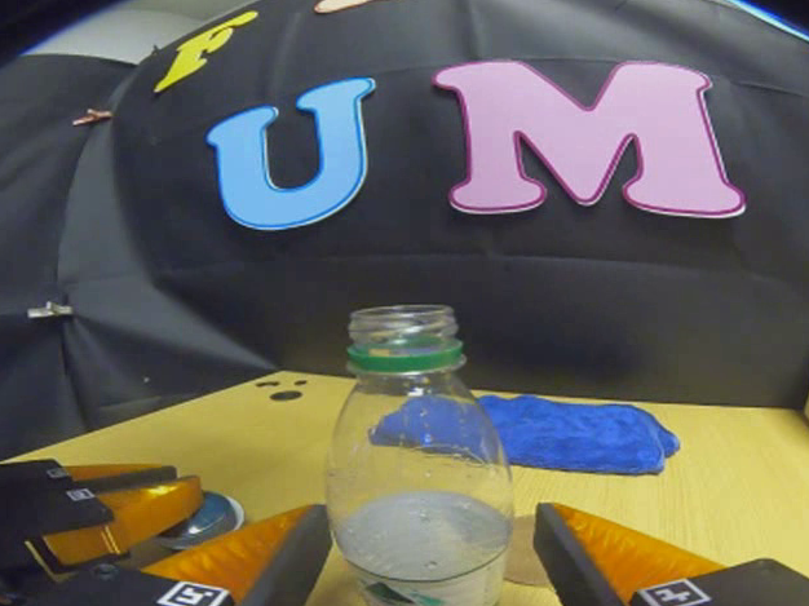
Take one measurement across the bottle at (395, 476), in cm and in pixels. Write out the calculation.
Real size ≈ 6.8 cm
Edges: (327, 476), (509, 476)
Size in the image = 509 − 327 = 182 px
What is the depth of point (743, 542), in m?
0.232
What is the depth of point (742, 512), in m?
0.271
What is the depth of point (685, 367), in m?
0.530
